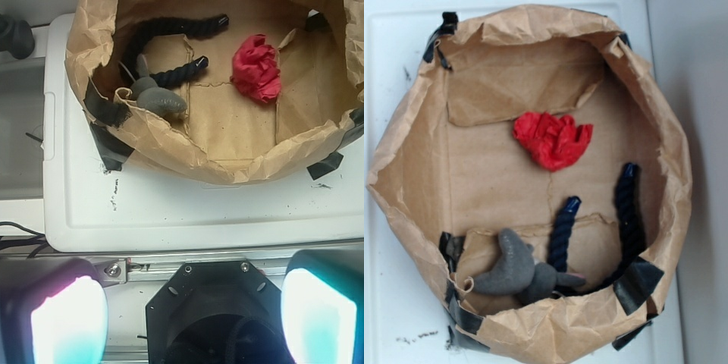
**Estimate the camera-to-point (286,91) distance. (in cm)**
It's roughly 28.6 centimetres from the lens.

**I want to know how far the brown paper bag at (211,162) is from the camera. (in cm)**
The brown paper bag at (211,162) sits about 15.7 centimetres away.

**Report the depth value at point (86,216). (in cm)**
It's about 29.3 centimetres away.

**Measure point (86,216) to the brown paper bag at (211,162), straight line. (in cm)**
approx 19.6 centimetres

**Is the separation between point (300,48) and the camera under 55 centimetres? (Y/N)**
Y

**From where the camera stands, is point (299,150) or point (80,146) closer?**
Point (299,150), by the look of it.

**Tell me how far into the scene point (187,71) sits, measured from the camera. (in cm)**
Approximately 27.7 centimetres.

